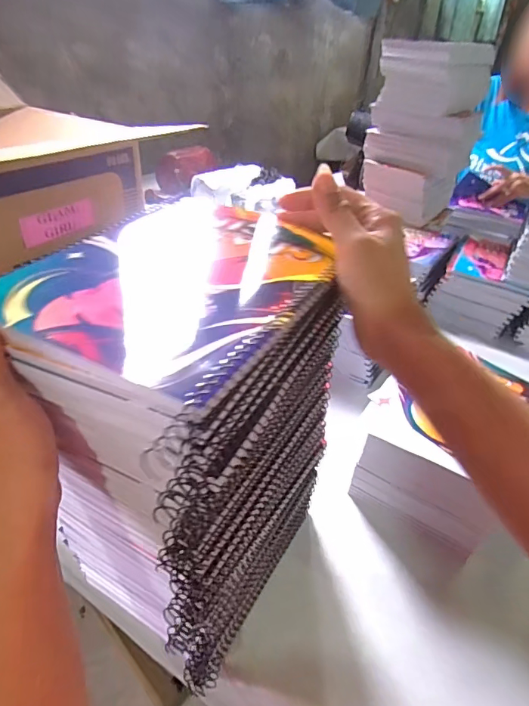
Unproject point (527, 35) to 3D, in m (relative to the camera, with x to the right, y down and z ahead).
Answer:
(0.637, -0.768, 1.075)

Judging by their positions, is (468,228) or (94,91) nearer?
(468,228)

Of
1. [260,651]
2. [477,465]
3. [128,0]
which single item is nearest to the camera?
[477,465]

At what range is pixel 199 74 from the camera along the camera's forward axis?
5.336ft

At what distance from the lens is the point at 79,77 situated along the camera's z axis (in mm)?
1335

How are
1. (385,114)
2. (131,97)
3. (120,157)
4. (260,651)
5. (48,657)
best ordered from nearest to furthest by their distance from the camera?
1. (48,657)
2. (260,651)
3. (120,157)
4. (385,114)
5. (131,97)

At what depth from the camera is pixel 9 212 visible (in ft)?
2.31

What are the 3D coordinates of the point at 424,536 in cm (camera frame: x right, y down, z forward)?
(17.5, 20.1, 48.8)

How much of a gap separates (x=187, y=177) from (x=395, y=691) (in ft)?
4.26

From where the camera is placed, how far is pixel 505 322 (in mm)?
829

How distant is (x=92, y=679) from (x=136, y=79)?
1645mm

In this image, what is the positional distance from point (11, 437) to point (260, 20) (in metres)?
1.99

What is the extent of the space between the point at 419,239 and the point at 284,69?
4.964 feet

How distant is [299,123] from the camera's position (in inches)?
84.82

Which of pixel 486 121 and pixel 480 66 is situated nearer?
pixel 480 66

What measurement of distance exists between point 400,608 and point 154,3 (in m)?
1.69

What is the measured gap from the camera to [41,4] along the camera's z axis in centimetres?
118.5

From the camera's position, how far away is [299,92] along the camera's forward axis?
215.6 centimetres

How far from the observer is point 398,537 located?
1.649ft

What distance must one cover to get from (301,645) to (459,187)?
1.14m

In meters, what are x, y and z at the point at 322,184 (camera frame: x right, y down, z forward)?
(0.036, -0.105, 0.277)

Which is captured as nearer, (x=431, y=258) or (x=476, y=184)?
(x=431, y=258)

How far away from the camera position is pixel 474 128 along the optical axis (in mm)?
913
